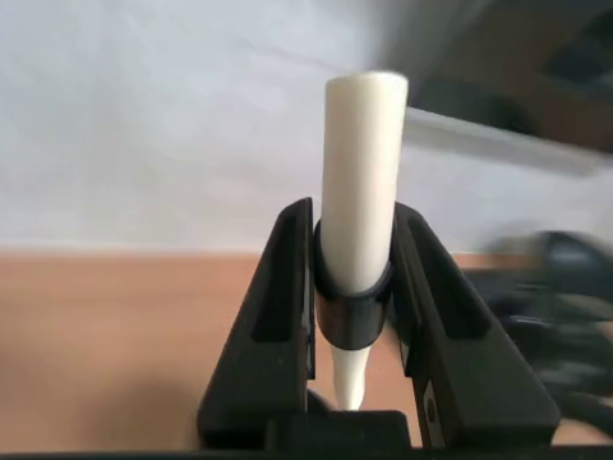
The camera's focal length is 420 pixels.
distance from camera to point <42, 286> in centimeters? A rough figure will do.
=> Close to 63 cm.
Between point <90, 79> and point <65, 412>, what's the distance in centimeters? A rough figure will do.
=> Close to 44 cm.
Which is at less depth: point <526, 174> or point <138, 136>?
=> Point <138, 136>, it seems.
i need the depth for point <65, 412>
I need it in centimeters. A rough figure will do.
=> Estimated at 49 cm.
What's the distance from my viewpoint to point <52, 41> in centimeters? A rough figure will do.
=> About 55 cm.
Let me know the depth of point <90, 79>. I need it in centimeters. A rough figure will do.
=> Point <90, 79> sits about 60 cm away.
What's the distance to point <0, 382> from the camera position in centimeters? A rough figure will do.
=> That's 50 cm.
